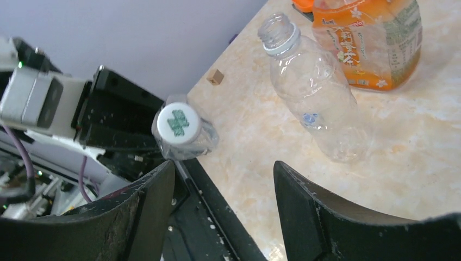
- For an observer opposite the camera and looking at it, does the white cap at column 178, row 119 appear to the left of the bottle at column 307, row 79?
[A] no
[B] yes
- [A]
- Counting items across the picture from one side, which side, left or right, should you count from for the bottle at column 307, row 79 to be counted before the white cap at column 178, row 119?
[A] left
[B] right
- [B]
